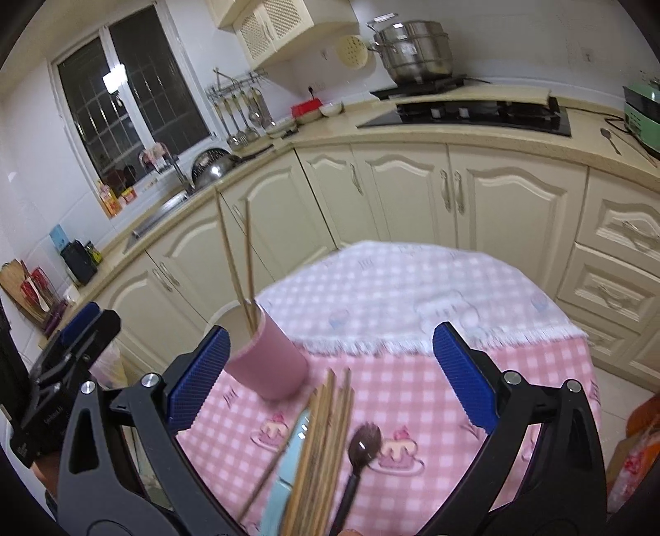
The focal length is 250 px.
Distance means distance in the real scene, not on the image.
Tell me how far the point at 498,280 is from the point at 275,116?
1786 mm

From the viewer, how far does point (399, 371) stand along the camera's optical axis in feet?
0.847

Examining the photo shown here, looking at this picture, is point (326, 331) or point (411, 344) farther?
point (326, 331)

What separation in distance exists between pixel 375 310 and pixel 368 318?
0.015 m

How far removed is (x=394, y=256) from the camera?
0.400 metres

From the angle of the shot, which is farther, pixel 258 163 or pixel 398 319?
pixel 258 163

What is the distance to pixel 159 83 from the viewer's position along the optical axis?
42.79 inches

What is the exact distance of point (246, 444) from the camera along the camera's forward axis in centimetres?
23.2

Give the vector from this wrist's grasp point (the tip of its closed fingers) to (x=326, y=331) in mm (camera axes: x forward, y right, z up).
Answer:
(206, -8, -68)

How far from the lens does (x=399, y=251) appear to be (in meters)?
0.406

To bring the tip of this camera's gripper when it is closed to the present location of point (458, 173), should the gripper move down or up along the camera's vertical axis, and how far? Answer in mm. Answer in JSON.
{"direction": "up", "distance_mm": 267}

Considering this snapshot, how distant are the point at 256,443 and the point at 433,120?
892 millimetres

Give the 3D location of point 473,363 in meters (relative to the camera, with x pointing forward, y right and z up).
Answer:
(0.076, 0.051, -0.040)

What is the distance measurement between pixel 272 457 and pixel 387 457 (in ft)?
0.423

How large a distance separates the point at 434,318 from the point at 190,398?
0.282m

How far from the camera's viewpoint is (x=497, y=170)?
53.7 cm

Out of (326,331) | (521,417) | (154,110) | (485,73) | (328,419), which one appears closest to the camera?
(521,417)

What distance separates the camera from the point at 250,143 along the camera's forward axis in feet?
5.104

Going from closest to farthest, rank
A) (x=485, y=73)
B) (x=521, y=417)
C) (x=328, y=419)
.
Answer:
(x=521, y=417) < (x=328, y=419) < (x=485, y=73)

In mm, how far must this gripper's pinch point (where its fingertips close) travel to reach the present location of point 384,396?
171

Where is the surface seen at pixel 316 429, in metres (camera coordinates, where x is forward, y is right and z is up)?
(0.229, -0.017, -0.190)

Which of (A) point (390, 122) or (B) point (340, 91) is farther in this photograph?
(B) point (340, 91)

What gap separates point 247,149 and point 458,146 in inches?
52.21

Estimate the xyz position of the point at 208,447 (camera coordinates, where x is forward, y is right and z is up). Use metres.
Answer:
(0.234, -0.164, -0.257)

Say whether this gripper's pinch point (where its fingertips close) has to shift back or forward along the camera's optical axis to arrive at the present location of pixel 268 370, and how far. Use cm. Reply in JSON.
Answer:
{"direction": "forward", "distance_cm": 11.1}

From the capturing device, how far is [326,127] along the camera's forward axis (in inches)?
45.93

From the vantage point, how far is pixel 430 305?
0.307 metres
